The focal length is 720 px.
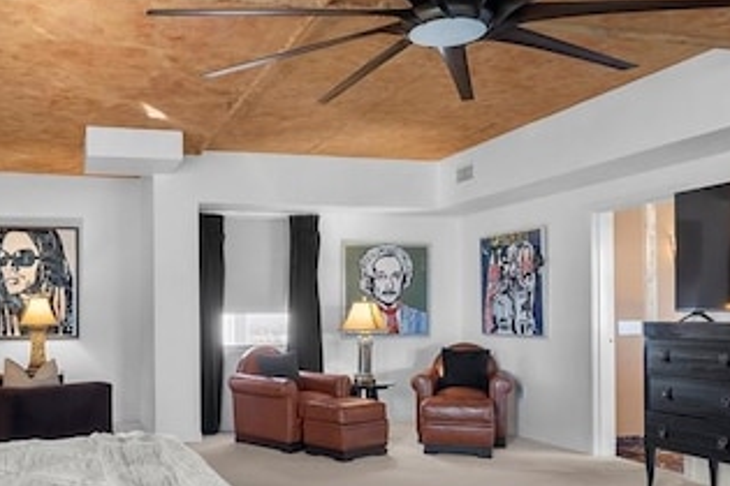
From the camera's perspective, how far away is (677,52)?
457 centimetres

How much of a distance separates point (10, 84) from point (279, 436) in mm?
3370

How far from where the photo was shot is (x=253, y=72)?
14.4 ft

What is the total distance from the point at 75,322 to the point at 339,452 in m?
3.10

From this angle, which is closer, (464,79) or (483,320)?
(464,79)

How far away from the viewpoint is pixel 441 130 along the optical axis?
20.0ft

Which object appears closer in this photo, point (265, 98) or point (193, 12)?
point (193, 12)

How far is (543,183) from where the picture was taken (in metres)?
6.10

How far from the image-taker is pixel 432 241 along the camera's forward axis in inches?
309

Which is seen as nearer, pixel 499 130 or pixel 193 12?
pixel 193 12

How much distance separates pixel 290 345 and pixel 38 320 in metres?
2.52

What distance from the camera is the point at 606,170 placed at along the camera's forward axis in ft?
18.5

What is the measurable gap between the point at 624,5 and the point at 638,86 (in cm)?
261

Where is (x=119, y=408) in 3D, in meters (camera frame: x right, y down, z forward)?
(-2.49, 1.68, 6.89)

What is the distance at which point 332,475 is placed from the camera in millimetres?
5004

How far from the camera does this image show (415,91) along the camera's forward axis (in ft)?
16.4

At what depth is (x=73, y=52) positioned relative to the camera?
3.89 metres

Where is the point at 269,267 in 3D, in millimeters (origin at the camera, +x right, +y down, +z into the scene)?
(-999, 256, 7392)

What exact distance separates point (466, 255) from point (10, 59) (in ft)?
16.7

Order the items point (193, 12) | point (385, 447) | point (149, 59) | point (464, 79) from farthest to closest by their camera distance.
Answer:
point (385, 447), point (149, 59), point (464, 79), point (193, 12)

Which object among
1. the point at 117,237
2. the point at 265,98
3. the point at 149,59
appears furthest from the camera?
the point at 117,237

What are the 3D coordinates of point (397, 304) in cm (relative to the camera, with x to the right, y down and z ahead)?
(29, 65, 766)

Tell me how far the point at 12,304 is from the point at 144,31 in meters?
4.05
